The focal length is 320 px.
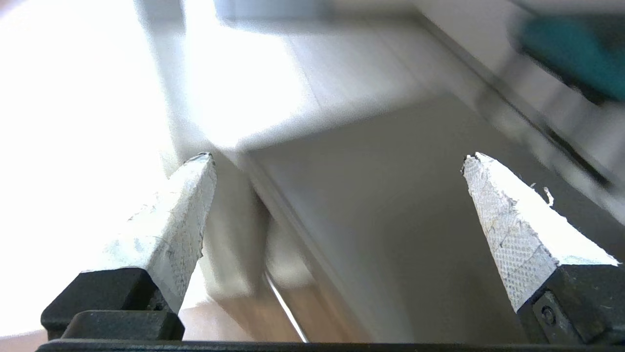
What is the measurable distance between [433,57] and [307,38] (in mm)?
785

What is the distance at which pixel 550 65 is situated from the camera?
2.572 feet

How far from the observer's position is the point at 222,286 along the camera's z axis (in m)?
0.88

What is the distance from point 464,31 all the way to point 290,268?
70.32 inches

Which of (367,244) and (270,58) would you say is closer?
(367,244)

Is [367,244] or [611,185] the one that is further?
[611,185]

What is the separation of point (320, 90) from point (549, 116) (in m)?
1.07

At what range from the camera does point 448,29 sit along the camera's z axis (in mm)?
2007

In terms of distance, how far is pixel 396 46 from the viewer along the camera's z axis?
2020mm

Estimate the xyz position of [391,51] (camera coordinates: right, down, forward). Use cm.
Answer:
(48.9, -79.9, 197.0)

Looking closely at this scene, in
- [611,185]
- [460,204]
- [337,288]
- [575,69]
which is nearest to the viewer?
[337,288]

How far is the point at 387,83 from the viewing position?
1.71m

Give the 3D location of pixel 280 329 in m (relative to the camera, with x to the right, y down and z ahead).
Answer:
(-0.084, 0.387, 0.822)

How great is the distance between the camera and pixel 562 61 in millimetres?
748

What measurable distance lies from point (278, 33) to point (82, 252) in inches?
63.13

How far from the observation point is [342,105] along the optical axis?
1.53m

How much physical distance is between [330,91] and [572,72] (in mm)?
1033

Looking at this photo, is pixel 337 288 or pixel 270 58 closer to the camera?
pixel 337 288

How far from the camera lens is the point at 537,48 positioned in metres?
0.81

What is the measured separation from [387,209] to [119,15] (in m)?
0.37

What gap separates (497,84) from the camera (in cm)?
171.3

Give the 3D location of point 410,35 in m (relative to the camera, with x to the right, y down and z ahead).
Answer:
(0.664, -0.983, 2.159)

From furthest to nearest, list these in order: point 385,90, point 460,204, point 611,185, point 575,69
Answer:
point 385,90 > point 611,185 > point 575,69 > point 460,204
